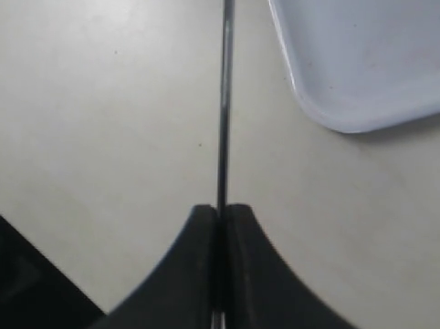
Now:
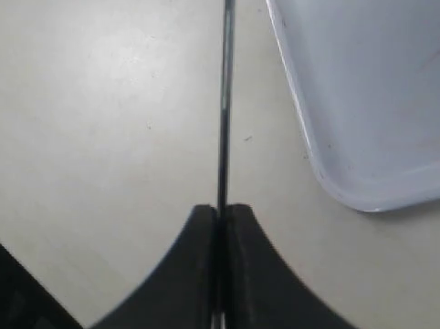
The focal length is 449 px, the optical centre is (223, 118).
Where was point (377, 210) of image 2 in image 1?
[359, 131]
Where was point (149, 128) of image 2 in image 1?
[116, 54]
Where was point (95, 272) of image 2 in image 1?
[66, 207]
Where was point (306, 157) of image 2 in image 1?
[285, 78]
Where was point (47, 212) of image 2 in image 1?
[13, 148]
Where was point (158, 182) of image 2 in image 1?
[128, 112]
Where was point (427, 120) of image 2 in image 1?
[419, 31]
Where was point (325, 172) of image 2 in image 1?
[305, 93]
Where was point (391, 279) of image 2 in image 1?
[374, 202]
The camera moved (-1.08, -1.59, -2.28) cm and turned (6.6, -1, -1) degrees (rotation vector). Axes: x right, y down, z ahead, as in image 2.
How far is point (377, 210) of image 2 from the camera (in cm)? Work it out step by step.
In image 1: (359, 131)
Lens distortion: small
Without the rotation = (359, 131) rotated by (-6.6, 1, 1) degrees = (368, 186)
Shift in y = 186 − 210 = -24 px
Pixels from centre = 186 − 118 = 68 px
Depth = (focal length × move down − pixels from centre × move ahead) / shift = (449 × (-1.59) − 68 × (-2.28)) / (-24) = (-713.91 − (-155.04)) / (-24) = -558.87 / (-24) = 23.3 cm
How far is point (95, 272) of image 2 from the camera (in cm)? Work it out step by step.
In image 1: (66, 207)
Lens distortion: small
Without the rotation = (66, 207) rotated by (-6.6, 1, 1) degrees = (68, 259)
Shift in x = 68 − 95 = -27 px
Pixels from centre = 68 − 223 = -155 px
Depth = (focal length × move right − pixels from centre × move ahead) / shift = (449 × (-1.08) − (-155) × (-2.28)) / (-27) = (-484.92 − 353.4) / (-27) = -838.32 / (-27) = 31.0 cm
